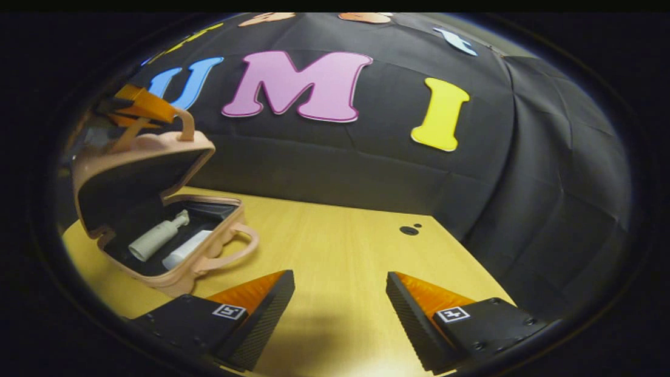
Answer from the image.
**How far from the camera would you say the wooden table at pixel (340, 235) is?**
40.5 cm

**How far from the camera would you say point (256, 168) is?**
52.2 cm

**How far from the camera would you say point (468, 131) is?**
45.6 cm

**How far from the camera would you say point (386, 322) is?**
17.3 cm

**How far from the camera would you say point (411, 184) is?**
55.3 cm

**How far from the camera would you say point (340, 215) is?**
51.4 cm

